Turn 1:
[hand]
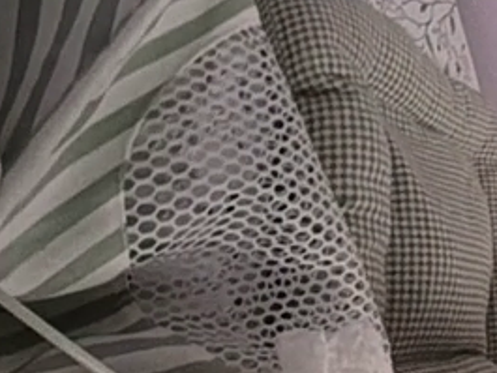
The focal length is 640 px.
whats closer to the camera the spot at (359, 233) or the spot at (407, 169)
The spot at (359, 233)
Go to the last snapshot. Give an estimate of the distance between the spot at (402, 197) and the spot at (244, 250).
267 millimetres
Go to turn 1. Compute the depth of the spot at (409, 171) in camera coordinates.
447 millimetres
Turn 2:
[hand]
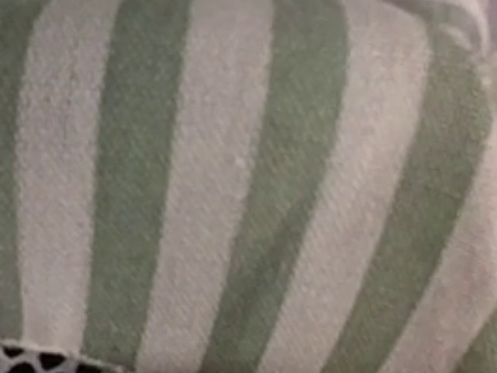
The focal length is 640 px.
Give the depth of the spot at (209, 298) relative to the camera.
89 millimetres
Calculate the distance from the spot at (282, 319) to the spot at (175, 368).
17 millimetres
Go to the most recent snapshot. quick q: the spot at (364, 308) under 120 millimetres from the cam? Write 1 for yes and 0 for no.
1
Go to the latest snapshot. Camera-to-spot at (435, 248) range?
92 millimetres
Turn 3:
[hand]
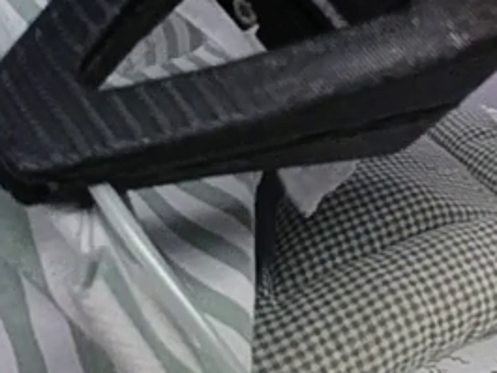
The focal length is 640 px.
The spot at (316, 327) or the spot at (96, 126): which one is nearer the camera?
The spot at (96, 126)
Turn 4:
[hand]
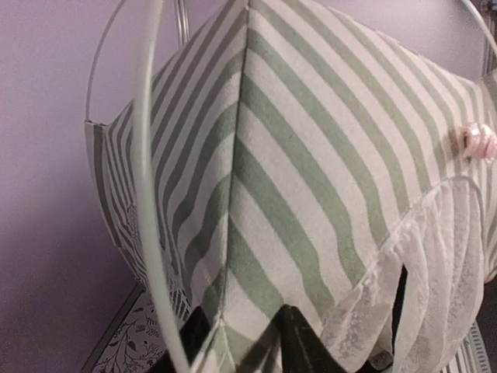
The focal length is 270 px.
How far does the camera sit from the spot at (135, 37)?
572 millimetres
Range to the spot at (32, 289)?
329 millimetres
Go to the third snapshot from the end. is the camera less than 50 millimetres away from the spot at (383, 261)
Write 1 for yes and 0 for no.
0
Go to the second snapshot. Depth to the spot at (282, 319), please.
92 millimetres
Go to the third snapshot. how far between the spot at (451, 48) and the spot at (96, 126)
48 millimetres
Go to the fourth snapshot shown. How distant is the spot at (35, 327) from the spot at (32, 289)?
74 millimetres
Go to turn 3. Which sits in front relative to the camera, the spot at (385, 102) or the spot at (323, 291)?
The spot at (385, 102)
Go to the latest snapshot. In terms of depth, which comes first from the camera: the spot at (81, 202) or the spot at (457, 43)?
The spot at (81, 202)
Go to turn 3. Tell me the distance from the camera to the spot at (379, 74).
81 millimetres
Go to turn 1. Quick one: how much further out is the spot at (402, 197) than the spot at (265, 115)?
233 millimetres
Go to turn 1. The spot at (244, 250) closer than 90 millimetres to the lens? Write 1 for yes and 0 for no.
0
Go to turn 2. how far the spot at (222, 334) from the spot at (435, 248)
34 millimetres
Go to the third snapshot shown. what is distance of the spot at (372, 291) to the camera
332 millimetres
